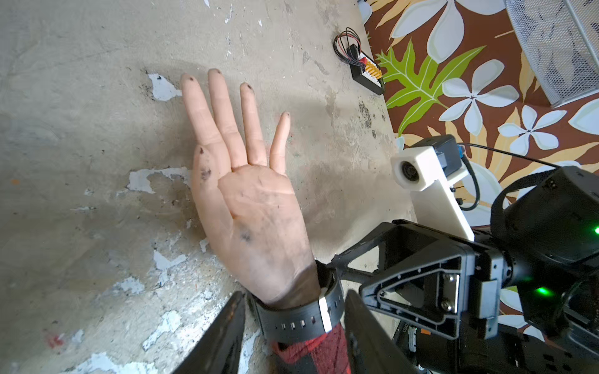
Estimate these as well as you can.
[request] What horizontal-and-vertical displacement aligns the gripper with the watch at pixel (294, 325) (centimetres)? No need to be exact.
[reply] 0 centimetres to the left; 6 centimetres down
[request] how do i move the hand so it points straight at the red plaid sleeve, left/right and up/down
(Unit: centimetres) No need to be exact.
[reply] 2 centimetres to the right; 10 centimetres down
